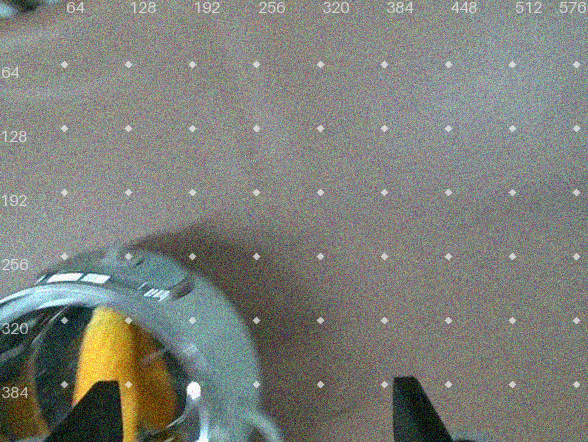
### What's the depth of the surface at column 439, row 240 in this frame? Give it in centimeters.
43.1 centimeters

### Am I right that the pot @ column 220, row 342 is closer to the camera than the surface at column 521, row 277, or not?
Yes

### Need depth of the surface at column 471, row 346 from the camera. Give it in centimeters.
43.8 centimeters

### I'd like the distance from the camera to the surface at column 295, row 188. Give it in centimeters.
43.9 centimeters

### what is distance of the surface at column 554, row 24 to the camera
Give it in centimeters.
40.3 centimeters

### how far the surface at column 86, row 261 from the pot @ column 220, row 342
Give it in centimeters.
12.5 centimeters

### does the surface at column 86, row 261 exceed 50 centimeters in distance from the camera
No

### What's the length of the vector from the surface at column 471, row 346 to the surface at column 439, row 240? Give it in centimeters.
10.5 centimeters

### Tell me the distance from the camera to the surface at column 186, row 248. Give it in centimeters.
45.4 centimeters

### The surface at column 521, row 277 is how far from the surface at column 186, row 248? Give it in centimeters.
31.9 centimeters

